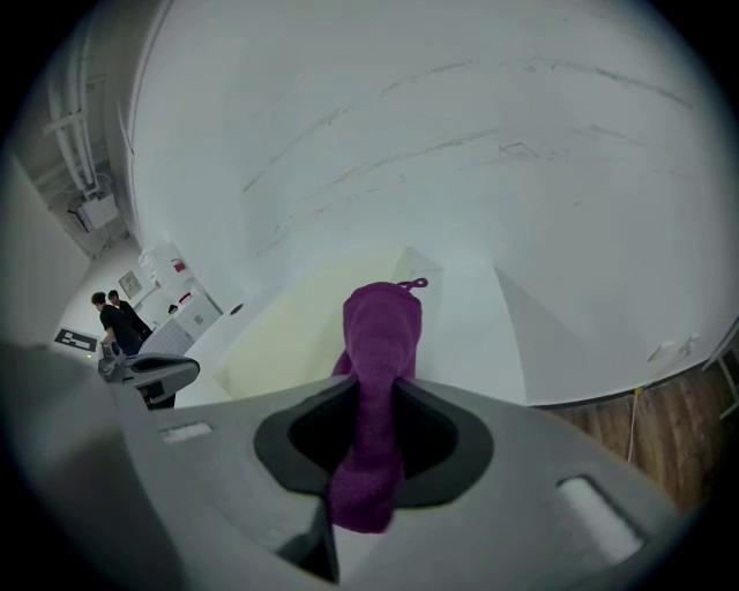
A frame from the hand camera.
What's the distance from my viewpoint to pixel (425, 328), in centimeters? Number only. 22.8
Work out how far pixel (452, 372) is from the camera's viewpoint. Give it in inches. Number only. 6.5
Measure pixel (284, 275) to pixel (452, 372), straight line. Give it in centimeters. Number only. 51.4
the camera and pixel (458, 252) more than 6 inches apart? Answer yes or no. Yes
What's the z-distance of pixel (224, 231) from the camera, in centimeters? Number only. 49.5
